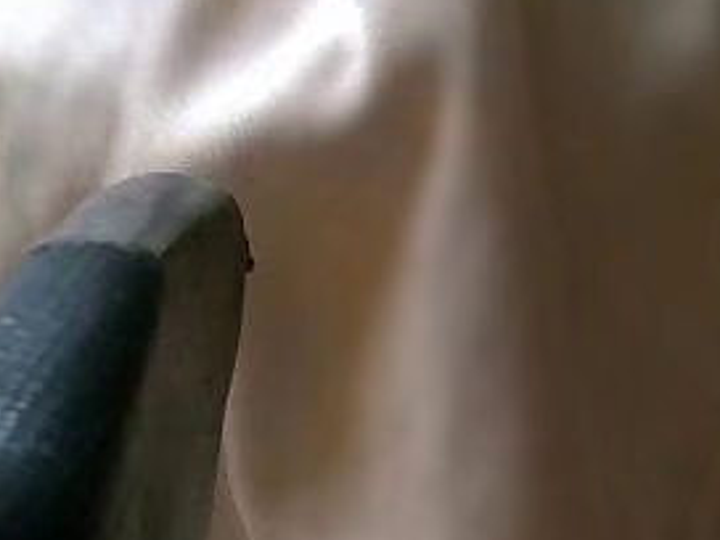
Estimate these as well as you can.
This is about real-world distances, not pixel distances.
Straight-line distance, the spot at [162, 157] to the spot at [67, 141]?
1.7 cm.
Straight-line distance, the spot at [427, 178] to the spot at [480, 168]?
0.7 cm.
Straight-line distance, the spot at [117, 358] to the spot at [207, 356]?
1.9 cm.
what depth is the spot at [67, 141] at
15.3 cm.
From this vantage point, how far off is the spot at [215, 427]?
8.9 cm.
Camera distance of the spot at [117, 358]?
6.5 cm.
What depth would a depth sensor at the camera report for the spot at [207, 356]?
8.3 cm.
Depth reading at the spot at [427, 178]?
13.6 cm.
